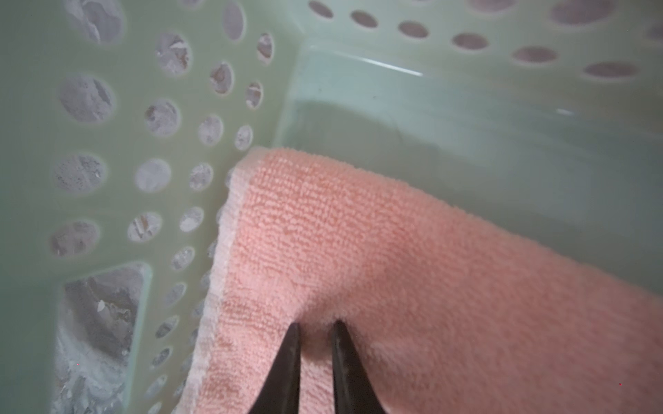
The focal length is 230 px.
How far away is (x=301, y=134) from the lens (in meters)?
0.103

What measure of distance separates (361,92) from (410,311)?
7.8cm

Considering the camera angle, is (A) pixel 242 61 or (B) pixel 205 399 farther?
(B) pixel 205 399

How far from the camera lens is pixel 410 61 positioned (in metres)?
0.084

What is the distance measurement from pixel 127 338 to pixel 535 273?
238mm

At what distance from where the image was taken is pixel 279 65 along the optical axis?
9.2 cm

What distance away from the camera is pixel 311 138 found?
0.332 ft

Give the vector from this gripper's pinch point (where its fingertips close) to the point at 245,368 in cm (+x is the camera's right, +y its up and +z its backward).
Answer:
(-3.0, -1.7, -0.6)

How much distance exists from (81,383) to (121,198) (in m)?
0.256

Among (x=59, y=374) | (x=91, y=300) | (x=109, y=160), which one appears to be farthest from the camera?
(x=59, y=374)

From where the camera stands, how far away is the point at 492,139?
0.077 meters

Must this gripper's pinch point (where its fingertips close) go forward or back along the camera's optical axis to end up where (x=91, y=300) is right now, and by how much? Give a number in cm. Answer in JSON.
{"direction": "forward", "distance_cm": 8.7}

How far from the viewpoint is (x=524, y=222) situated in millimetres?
77

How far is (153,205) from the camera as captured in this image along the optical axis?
6.9 centimetres

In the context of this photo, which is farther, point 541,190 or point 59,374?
point 59,374

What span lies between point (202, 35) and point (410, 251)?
87mm

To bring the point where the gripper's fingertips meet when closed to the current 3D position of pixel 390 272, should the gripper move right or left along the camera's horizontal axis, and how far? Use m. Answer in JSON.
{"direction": "right", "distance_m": 0.026}

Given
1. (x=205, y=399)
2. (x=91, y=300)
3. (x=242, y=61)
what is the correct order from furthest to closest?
(x=91, y=300)
(x=205, y=399)
(x=242, y=61)

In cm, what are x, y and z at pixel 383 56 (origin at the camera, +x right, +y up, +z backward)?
(2.5, 5.1, -8.7)

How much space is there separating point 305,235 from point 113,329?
19.0cm

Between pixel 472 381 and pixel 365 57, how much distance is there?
4.45 inches

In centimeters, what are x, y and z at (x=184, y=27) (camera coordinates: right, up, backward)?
(-3.4, 4.3, -6.0)

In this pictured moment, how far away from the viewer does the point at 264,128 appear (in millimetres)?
98

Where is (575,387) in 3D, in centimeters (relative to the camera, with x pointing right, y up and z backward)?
(7.6, -5.1, -6.8)

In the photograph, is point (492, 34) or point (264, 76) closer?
point (492, 34)

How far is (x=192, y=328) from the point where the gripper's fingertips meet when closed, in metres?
0.057

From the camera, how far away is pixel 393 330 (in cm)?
8.1
